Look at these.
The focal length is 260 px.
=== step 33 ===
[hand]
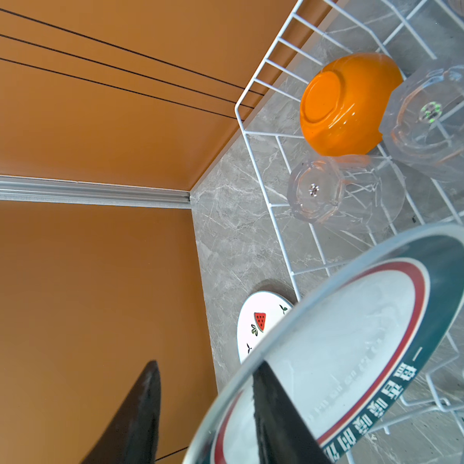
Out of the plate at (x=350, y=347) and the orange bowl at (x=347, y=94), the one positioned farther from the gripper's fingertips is the orange bowl.
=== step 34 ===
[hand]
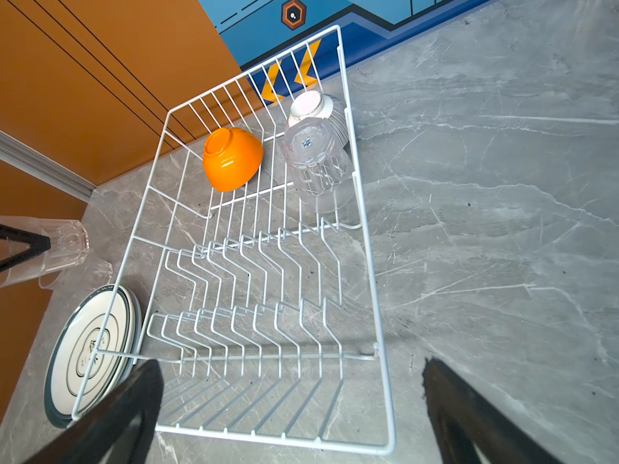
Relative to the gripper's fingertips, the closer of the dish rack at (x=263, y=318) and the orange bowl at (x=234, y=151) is the dish rack.
